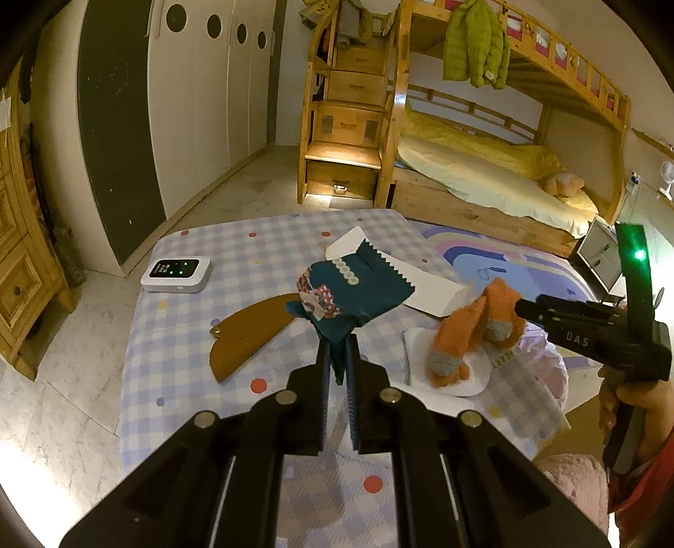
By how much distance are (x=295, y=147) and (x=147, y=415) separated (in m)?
2.678

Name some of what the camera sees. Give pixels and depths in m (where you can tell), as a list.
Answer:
- dark teal snack wrapper [356, 291]: 0.117 m
- bench [177, 337]: 0.237 m
- wooden bunk bed [484, 177]: 1.182 m
- white plate [471, 380]
- blue-and-white checked cloth [269, 261]: 0.343 m
- white folded paper [425, 282]: 0.339 m

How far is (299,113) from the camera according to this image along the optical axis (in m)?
2.220

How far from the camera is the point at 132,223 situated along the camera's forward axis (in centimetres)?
83.5

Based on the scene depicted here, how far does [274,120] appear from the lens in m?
2.208

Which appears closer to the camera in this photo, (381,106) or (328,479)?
(328,479)

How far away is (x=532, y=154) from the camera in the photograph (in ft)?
6.072

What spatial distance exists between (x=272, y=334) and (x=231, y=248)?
175mm

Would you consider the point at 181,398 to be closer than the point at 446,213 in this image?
Yes

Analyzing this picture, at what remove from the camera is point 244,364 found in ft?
0.743

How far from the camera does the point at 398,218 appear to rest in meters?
0.476

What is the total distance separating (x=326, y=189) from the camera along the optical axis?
4.859 feet

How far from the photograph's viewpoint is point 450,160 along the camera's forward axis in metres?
1.230

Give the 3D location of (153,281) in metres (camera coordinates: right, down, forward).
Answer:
(-0.232, -0.005, 0.271)

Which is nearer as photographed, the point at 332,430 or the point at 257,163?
the point at 332,430

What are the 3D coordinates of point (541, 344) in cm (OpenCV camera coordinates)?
(49.8, 14.3, 47.6)

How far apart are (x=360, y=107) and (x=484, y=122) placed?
5.513 feet

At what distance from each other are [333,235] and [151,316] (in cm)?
28.9
